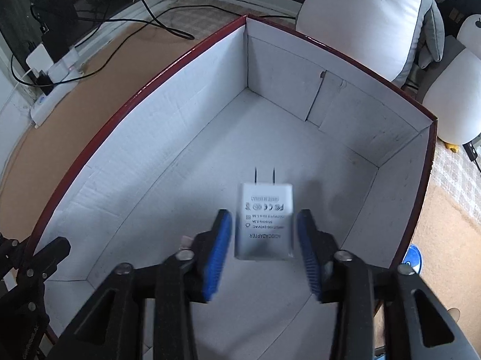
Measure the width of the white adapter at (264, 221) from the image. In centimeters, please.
3.1

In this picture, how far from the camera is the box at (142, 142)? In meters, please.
0.148

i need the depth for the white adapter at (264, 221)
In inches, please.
4.3

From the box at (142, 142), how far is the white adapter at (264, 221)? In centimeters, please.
11.4

